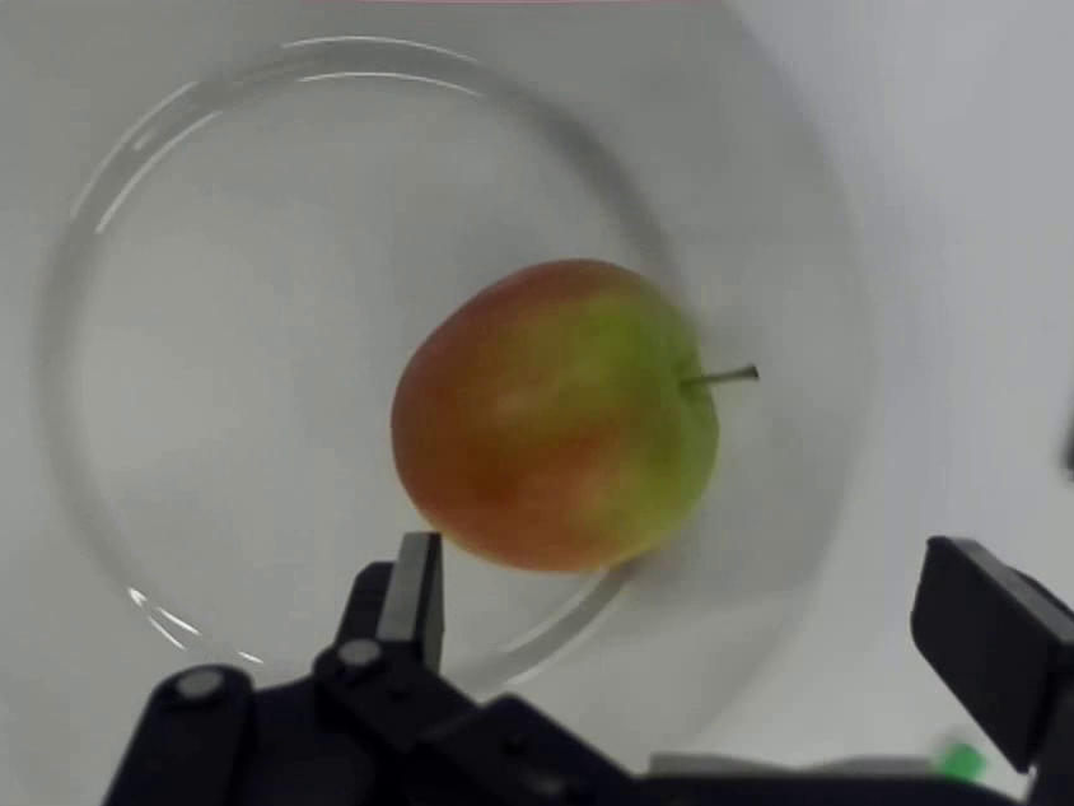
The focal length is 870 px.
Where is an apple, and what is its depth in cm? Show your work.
Location: (554, 409)
Edges: (458, 544), (667, 297)
Apparent size = √((667 − 458)² + (544 − 297)²) = 324 px
Physical size ≈ 7.3 cm
Distance = focal length × physical size / apparent size = 870 × 7.3 / 324 = 19.6 cm
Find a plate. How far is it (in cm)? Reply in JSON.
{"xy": [215, 186], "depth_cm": 23.2}
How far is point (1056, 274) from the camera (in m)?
0.223
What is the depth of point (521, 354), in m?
0.181
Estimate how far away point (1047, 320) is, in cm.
22.6
